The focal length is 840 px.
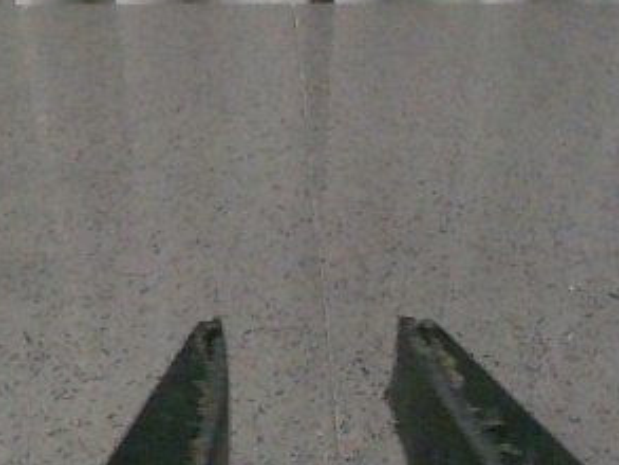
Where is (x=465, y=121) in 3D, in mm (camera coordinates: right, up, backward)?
(90, 65, -500)

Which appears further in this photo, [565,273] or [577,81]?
[577,81]

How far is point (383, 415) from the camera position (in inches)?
12.29

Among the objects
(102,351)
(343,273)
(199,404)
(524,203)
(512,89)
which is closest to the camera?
(199,404)

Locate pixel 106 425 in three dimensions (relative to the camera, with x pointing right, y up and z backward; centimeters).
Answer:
(-7.2, -6.8, -29.7)

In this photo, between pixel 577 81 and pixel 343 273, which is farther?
pixel 577 81

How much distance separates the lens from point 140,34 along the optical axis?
0.583 meters

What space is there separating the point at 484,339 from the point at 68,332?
0.544ft

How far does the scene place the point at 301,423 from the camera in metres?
0.305

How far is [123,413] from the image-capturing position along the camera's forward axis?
0.303 metres

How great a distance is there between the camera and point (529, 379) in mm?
331

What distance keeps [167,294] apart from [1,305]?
70 mm

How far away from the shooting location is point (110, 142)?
45.9cm

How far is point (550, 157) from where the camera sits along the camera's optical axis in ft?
1.541

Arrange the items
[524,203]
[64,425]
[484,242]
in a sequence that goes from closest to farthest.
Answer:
1. [64,425]
2. [484,242]
3. [524,203]

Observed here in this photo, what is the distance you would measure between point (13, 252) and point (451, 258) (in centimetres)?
19.8

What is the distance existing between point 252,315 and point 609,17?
42.9cm

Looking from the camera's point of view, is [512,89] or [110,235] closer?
[110,235]

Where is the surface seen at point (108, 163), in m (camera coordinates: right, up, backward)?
(-0.107, 0.036, -0.440)

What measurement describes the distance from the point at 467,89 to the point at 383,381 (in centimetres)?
26.4

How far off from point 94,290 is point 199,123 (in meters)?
0.156

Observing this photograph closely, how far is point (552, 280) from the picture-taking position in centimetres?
38.2

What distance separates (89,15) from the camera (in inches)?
23.91
